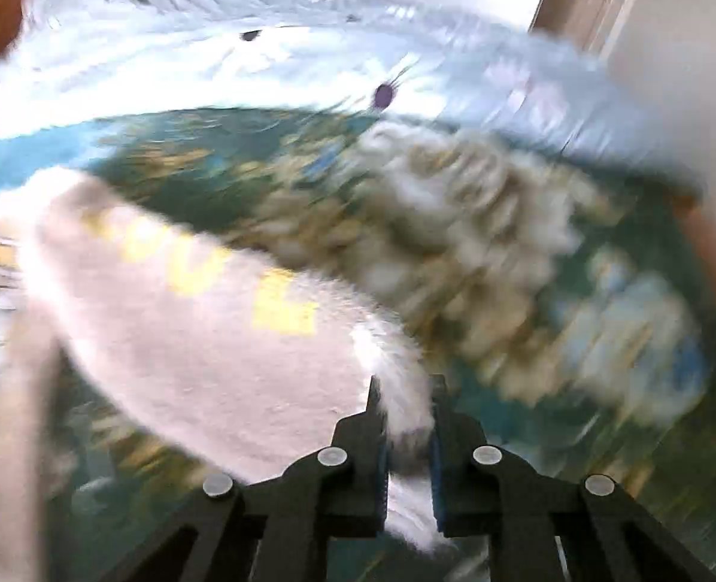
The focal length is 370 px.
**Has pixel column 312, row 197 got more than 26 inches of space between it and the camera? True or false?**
false

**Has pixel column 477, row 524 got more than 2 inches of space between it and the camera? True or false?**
true

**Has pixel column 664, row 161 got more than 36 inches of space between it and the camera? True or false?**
false

